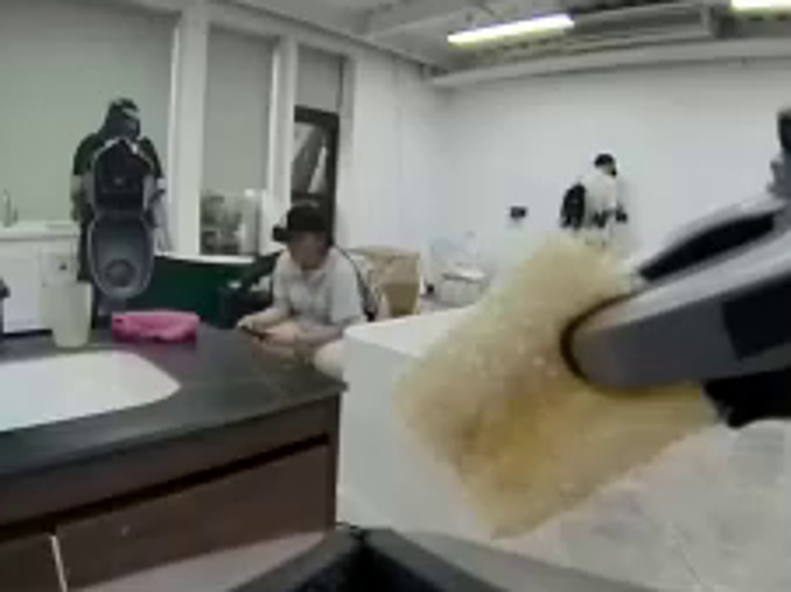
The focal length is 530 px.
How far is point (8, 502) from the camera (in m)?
0.44
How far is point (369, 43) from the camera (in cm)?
501.9
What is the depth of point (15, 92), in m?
3.30
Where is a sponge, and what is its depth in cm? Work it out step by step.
Position in the image: (495, 401)
Edge pixels: (487, 295), (600, 485)
Size in the image = sqrt((600 - 487)**2 + (485 - 295)**2) = 221 px
Real size ~ 7.2 cm
Depth = focal length * real size / size in the image = 530 * 7.2 / 221 = 17.3 cm
